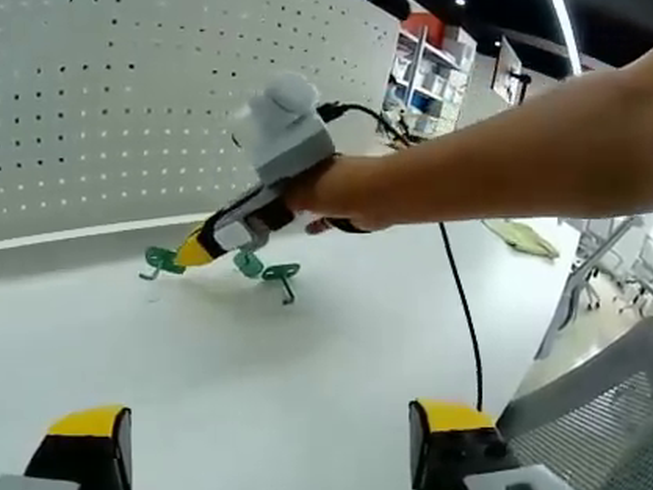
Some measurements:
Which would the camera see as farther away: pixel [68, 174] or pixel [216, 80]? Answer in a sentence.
It would be pixel [216, 80].
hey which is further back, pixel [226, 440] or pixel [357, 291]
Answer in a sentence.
That would be pixel [357, 291].
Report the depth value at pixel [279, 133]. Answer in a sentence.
It's about 0.230m away.
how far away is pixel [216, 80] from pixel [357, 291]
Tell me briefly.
About 0.305m, straight-line.
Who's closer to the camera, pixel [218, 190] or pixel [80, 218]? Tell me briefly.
Pixel [80, 218], by the look of it.
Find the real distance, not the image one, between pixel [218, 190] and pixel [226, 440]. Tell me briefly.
Somewhere around 0.333m.
